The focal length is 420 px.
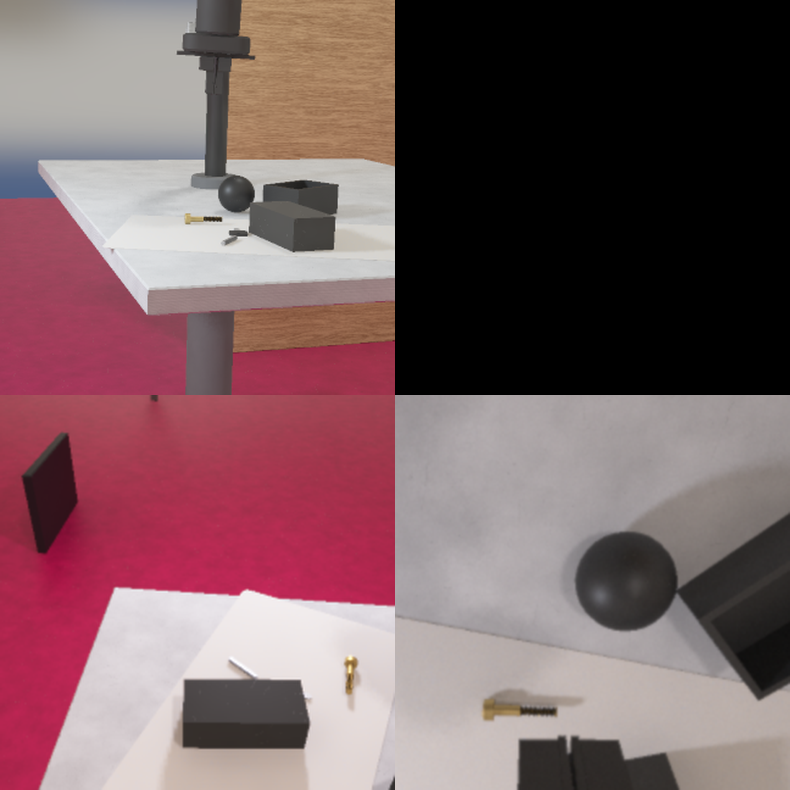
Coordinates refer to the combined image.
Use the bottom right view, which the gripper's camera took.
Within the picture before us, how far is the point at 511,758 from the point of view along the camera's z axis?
0.32 m

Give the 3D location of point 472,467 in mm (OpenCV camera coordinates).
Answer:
(-71, -73, 243)

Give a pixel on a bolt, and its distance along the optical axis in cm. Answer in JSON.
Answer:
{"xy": [514, 711], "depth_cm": 29.1}

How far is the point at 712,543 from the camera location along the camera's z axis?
0.28 metres

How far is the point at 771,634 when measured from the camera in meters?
0.30

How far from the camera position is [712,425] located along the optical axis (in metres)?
0.25

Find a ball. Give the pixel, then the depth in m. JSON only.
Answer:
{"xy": [626, 581], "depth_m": 0.219}

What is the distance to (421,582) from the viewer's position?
0.864 feet

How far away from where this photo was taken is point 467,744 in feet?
1.02

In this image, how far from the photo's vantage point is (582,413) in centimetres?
24.0

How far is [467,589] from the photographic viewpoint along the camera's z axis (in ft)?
0.88
